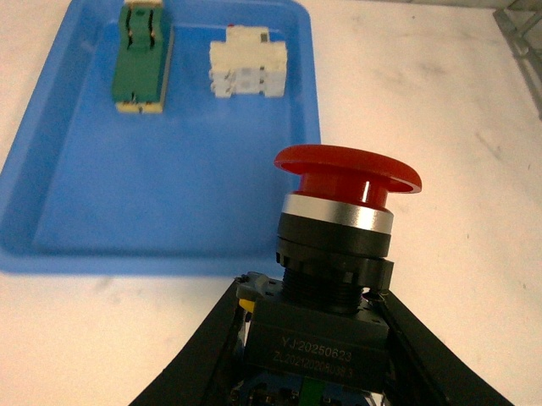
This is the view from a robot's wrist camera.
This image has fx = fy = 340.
Q: Checking: how far is the button at 347,173 from my camera right now? Report lengths in metres.
A: Approximately 0.080 m
Q: Guess how far point 81,304 is from the lens. Report lengths in metres.
A: Approximately 0.260 m
Q: In terms of distance from the camera, does point 227,95 exceed point 516,292?
A: Yep
